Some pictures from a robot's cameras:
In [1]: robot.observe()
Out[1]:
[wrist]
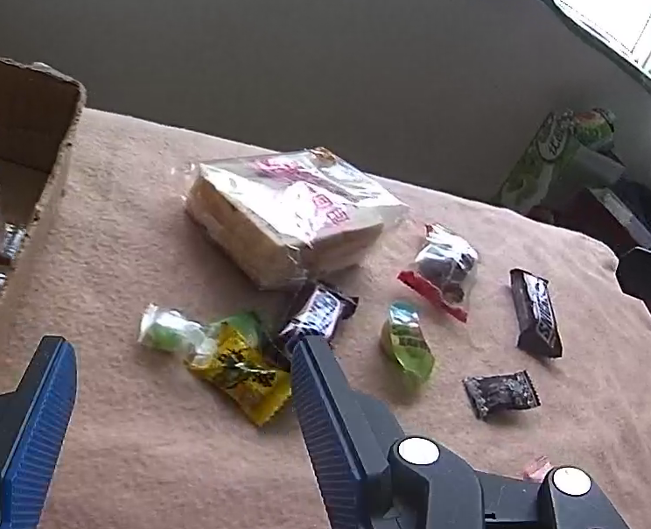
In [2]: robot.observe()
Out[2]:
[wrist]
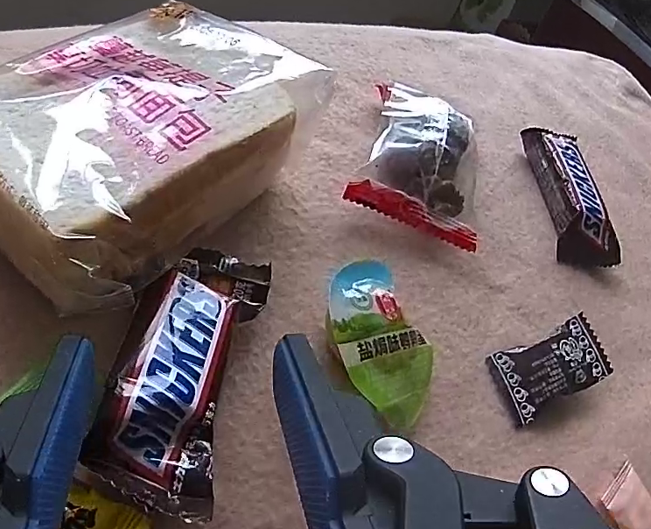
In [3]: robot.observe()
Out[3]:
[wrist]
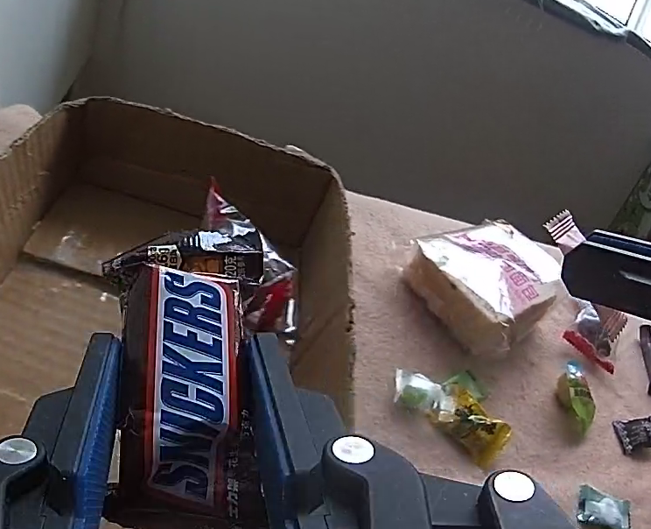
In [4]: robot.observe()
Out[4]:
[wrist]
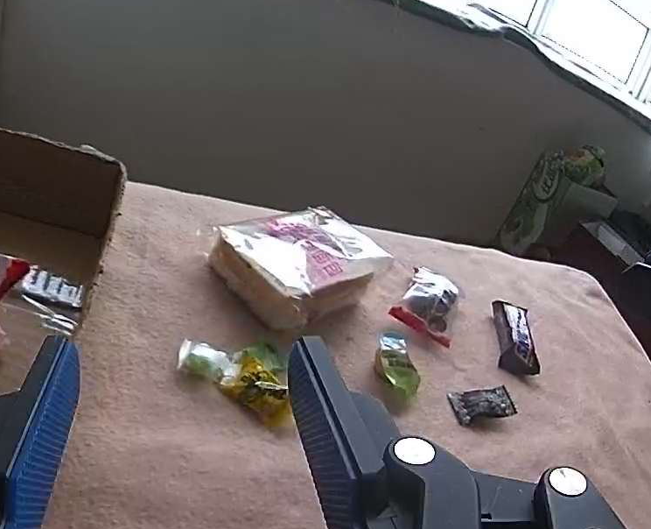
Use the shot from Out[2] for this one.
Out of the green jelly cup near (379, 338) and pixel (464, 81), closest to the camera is the green jelly cup near (379, 338).
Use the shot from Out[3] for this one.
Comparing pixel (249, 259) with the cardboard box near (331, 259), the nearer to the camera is pixel (249, 259).
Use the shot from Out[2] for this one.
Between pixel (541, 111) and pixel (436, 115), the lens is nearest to pixel (436, 115).
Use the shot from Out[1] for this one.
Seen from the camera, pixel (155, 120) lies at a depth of 810 mm.
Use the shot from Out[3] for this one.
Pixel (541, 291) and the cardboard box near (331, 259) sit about 166 mm from each other.
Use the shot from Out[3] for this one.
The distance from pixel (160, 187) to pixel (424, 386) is 196 mm.
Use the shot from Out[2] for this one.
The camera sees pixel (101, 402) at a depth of 117 mm.
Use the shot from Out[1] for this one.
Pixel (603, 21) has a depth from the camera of 1824 mm.
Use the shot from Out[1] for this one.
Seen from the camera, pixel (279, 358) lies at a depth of 255 mm.
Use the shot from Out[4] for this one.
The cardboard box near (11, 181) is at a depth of 317 mm.
